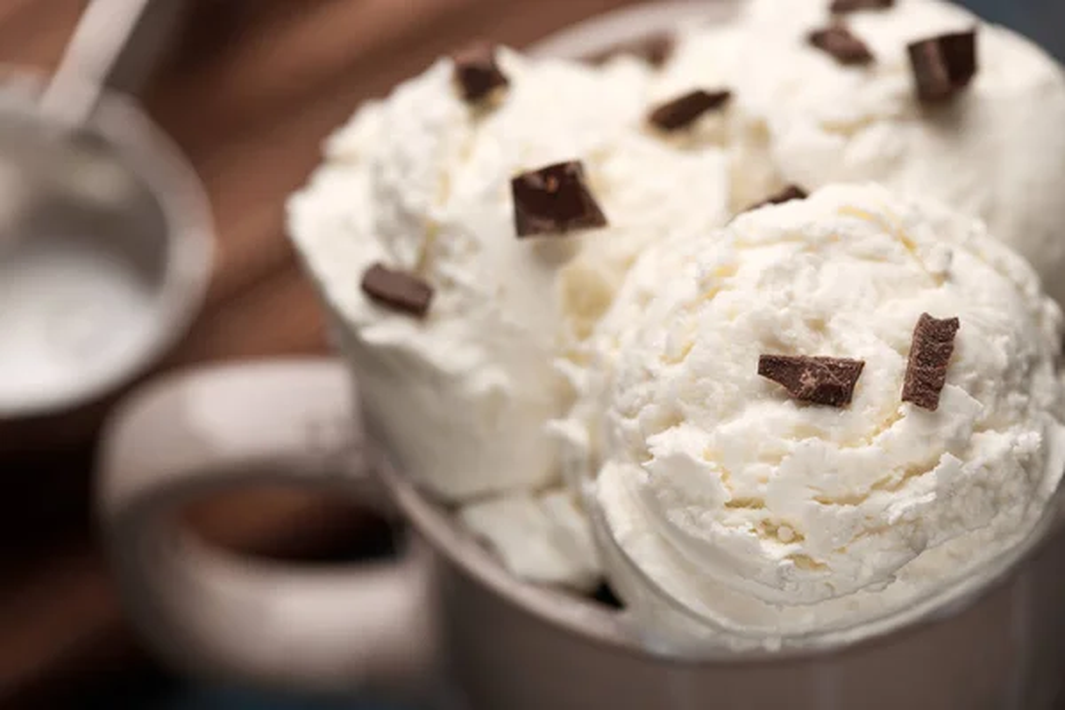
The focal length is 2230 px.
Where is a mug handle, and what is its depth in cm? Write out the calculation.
Location: (233, 586)
Edges: (155, 384), (364, 689)
Apparent size = sqrt((364 - 155)^2 + (689 - 384)^2) = 370 px
Real size: about 5.2 cm
Distance = focal length * real size / apparent size = 2230 * 5.2 / 370 = 31.3 cm
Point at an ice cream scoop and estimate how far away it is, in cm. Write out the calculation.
Location: (489, 256)
Edges: (396, 448), (581, 64)
Apparent size = sqrt((581 - 396)^2 + (448 - 64)^2) = 426 px
Real size: about 4.8 cm
Distance = focal length * real size / apparent size = 2230 * 4.8 / 426 = 25.1 cm
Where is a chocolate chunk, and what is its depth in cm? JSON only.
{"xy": [813, 377], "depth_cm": 21.5}
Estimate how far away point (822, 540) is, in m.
0.215
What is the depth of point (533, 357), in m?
0.247
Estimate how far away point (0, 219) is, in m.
0.405
